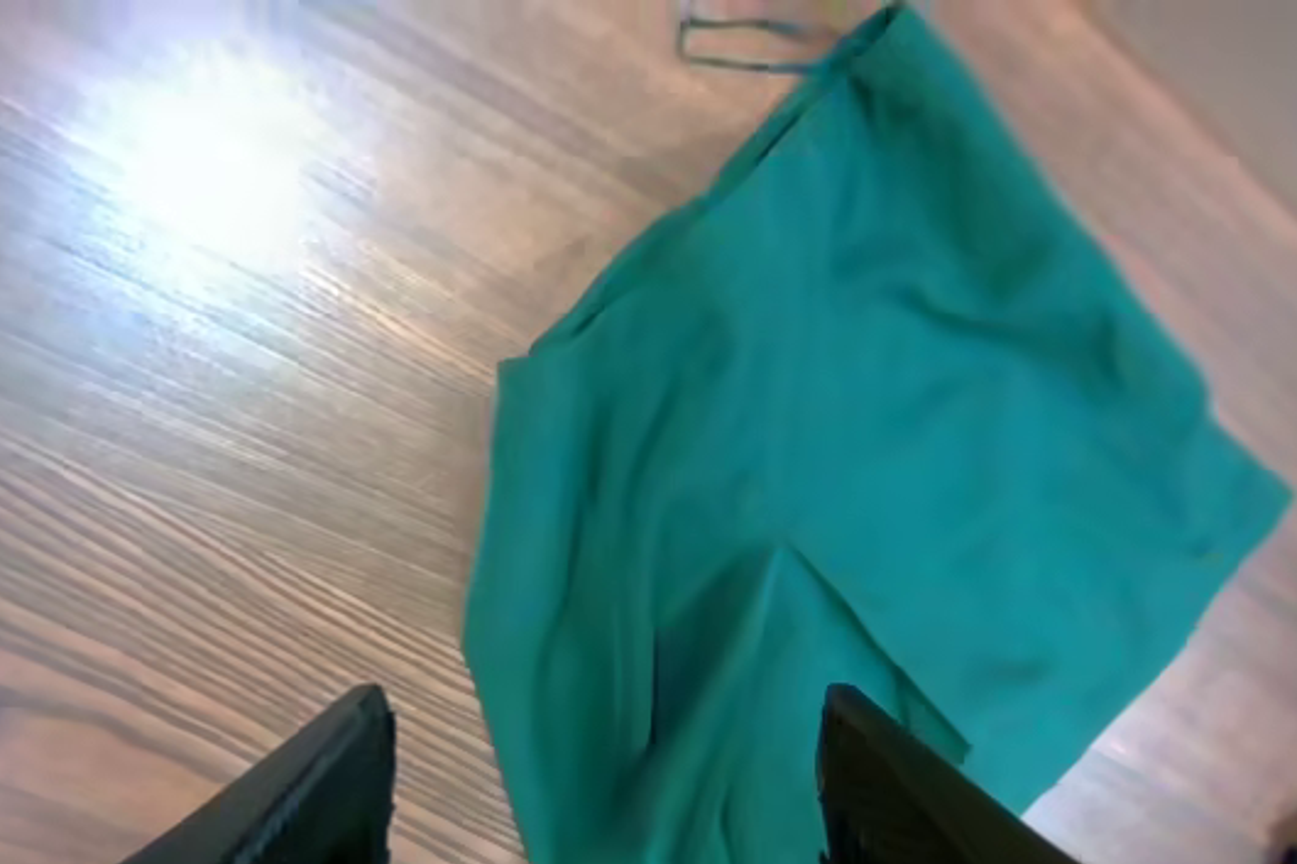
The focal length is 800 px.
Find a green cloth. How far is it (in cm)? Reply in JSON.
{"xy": [869, 473], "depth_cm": 47.1}
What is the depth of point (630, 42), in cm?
41.2
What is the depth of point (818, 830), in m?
0.483
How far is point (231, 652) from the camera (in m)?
0.392
